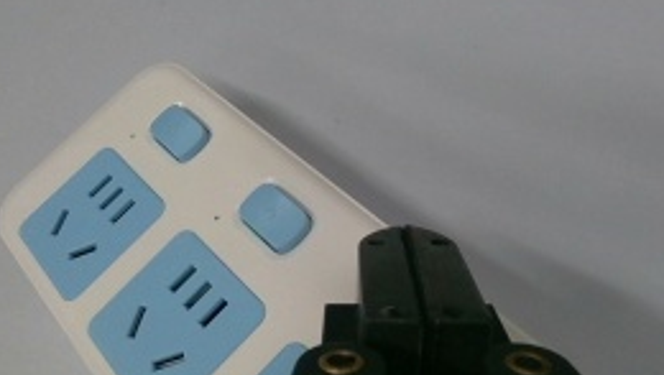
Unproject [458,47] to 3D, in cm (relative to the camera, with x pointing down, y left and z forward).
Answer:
(-4.4, -4.0, 17.8)

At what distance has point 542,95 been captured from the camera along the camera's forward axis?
0.527ft

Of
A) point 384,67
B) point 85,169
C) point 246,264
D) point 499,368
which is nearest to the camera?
point 499,368

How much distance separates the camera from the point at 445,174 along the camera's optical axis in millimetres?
157

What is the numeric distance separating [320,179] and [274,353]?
42mm

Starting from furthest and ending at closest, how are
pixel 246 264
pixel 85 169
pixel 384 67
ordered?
pixel 384 67, pixel 85 169, pixel 246 264

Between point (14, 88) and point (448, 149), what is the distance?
18.2 cm

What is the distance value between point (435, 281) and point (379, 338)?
0.014m

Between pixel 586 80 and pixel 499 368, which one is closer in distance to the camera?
pixel 499 368

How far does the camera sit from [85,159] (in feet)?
0.522

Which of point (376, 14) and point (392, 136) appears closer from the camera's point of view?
point (392, 136)

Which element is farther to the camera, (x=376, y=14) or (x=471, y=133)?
(x=376, y=14)

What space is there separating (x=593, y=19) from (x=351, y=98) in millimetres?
77

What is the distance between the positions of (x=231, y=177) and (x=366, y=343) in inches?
3.01

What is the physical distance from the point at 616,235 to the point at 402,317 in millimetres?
86

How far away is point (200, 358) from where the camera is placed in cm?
11.8

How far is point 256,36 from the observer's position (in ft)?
0.677

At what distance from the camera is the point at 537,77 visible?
0.538ft

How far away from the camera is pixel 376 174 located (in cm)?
16.4

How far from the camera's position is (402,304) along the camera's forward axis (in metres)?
0.077

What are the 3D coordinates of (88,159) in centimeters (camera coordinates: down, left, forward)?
(-0.8, 6.8, 15.9)

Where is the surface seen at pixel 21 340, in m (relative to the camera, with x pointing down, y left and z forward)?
(0.048, 0.096, 0.170)

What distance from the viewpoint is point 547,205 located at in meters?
0.144
